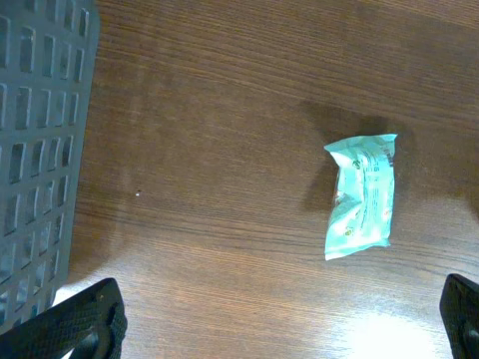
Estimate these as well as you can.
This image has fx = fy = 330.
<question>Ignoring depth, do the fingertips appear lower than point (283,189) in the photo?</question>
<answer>Yes.</answer>
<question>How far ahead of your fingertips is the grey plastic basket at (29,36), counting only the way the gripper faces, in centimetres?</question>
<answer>About 16.0 centimetres.</answer>
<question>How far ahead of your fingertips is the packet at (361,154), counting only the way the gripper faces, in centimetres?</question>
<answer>About 20.7 centimetres.</answer>
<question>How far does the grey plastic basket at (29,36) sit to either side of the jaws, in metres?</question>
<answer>Looks like 0.167 metres left.</answer>
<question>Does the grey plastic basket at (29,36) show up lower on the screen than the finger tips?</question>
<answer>No.</answer>
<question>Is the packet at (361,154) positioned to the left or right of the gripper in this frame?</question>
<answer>Right, as far as I can tell.</answer>
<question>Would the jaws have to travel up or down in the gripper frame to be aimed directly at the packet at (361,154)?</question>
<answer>The gripper should go down.</answer>
